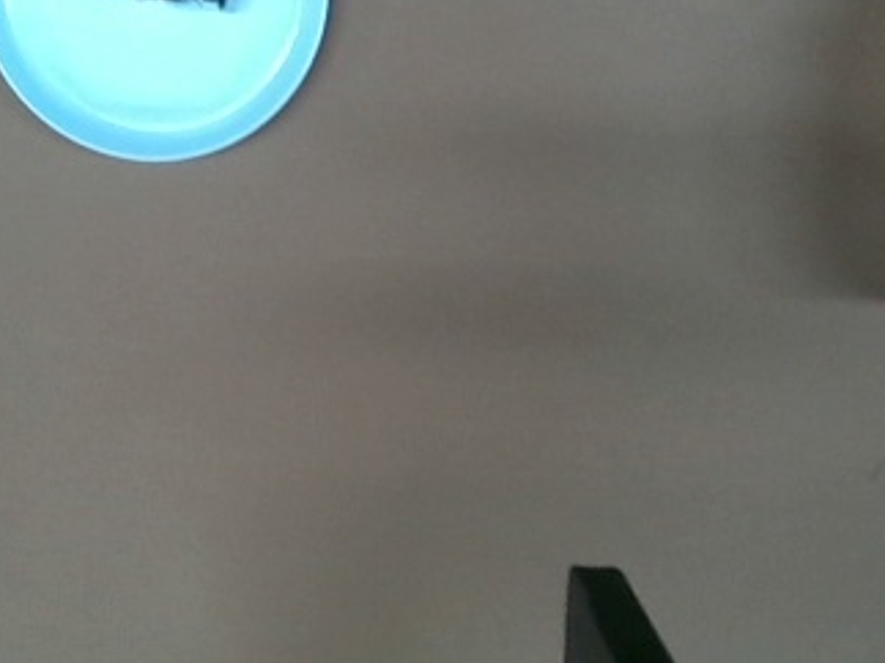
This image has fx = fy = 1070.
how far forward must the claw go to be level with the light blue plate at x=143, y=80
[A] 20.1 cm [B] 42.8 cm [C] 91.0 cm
[B] 42.8 cm
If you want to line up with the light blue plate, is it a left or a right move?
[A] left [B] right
[A] left
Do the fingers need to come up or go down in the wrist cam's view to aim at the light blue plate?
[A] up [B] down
[A] up
